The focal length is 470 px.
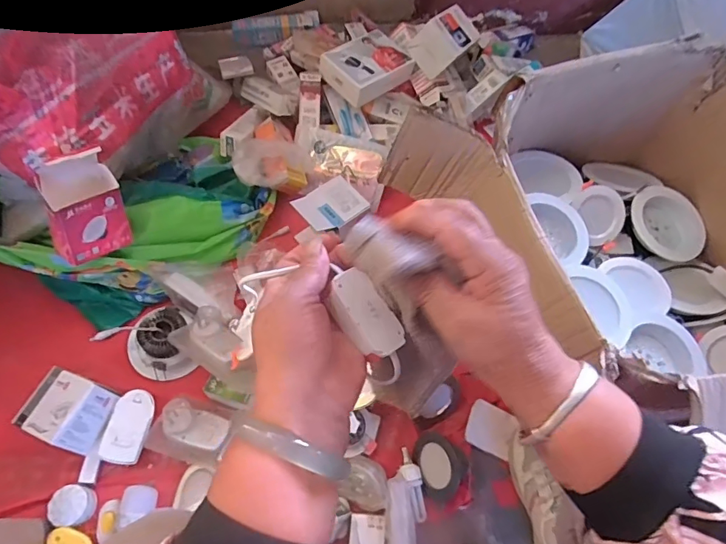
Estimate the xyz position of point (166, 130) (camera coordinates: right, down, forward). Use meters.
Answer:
(-0.388, -0.280, 0.930)

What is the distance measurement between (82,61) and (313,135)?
0.428m

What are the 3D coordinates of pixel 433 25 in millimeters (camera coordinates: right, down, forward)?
(150, -525, 1004)

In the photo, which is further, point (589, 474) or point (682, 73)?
point (682, 73)

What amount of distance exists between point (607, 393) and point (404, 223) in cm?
15.3

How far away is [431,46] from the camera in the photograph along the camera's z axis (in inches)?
39.74

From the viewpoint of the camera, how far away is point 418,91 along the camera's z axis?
1.081 m

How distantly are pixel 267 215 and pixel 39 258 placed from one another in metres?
0.390

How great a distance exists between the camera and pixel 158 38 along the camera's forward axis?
820 mm

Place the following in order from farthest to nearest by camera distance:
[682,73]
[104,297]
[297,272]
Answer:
[104,297] → [682,73] → [297,272]

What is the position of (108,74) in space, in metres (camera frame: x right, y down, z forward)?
(-0.415, -0.321, 0.769)

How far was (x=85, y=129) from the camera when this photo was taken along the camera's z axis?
756 millimetres

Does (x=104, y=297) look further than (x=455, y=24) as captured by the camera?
No

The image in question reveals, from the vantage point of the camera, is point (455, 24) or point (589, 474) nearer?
point (589, 474)

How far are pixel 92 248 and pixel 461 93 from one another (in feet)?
2.634

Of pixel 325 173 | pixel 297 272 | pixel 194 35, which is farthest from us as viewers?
pixel 194 35

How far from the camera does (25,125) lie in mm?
715

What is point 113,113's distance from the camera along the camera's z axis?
786 mm

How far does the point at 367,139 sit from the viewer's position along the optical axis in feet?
3.360

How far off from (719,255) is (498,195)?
42.9cm

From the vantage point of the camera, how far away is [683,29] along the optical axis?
1234 millimetres

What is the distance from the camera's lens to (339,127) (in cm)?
103.8

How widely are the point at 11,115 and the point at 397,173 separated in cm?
57.8
